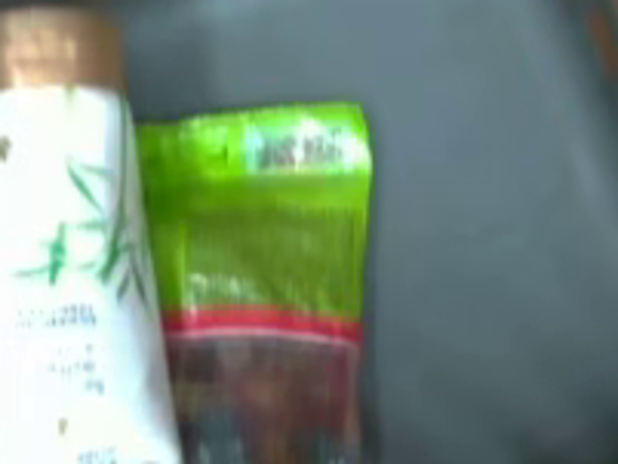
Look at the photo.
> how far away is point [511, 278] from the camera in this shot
14.9 inches
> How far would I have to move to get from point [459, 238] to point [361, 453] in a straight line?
3.6 inches
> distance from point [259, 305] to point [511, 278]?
4.0 inches
